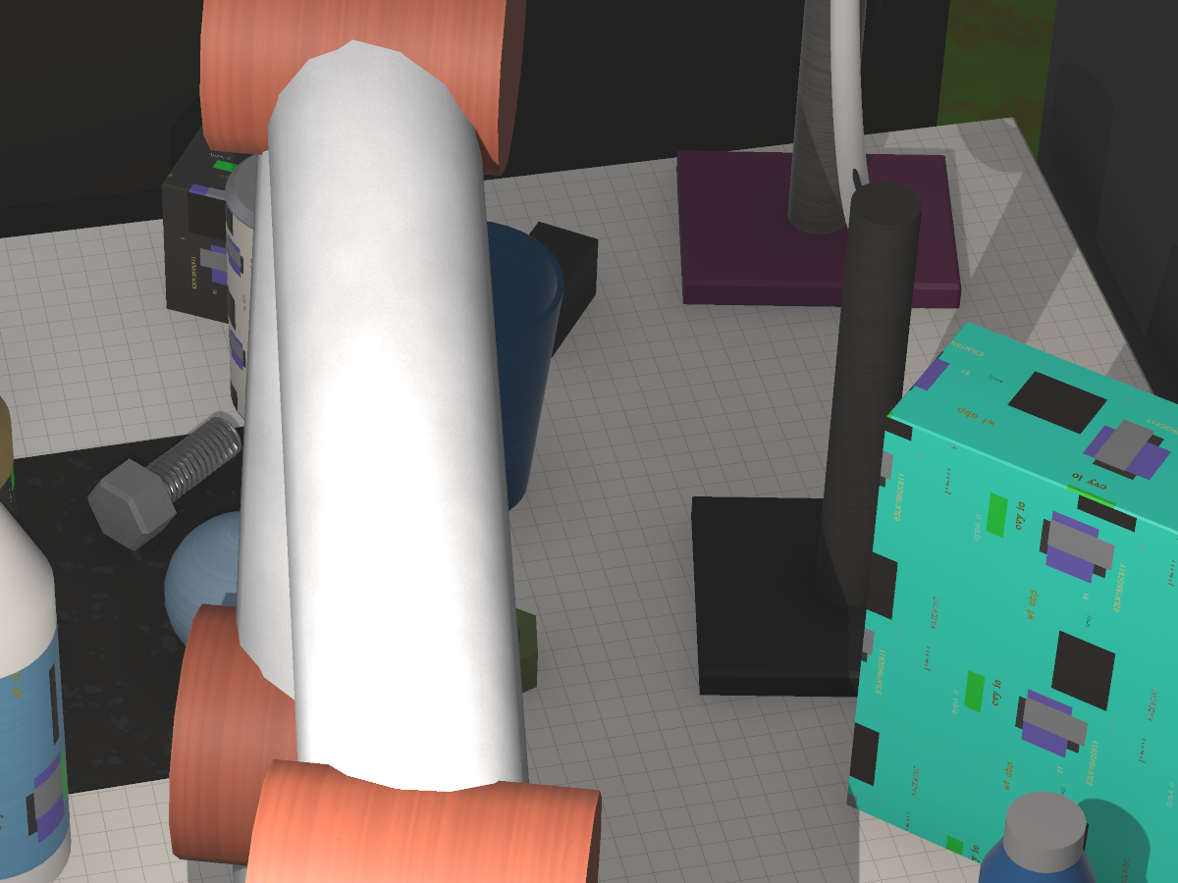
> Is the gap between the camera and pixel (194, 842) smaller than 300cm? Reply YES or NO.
YES
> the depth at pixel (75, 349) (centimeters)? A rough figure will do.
199
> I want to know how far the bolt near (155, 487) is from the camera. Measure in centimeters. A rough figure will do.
187
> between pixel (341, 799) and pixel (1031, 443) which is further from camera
pixel (1031, 443)
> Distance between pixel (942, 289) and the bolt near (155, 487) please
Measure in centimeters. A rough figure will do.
39
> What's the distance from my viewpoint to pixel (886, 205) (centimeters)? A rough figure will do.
173
